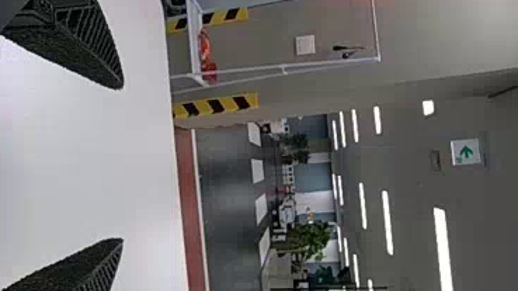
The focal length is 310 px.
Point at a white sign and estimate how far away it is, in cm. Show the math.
Location: (466, 155)
Edge pixels: (465, 139), (467, 163)
Size in pixels = sqrt((467 - 465)^2 + (163 - 139)^2) = 24 px
Physical size ≈ 21.6 cm
Depth = focal length * physical size / size in pixels = 310 * 21.6 / 24 = 279.0 cm
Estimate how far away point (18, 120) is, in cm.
27.7
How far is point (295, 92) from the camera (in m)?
2.104
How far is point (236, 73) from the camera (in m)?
2.175
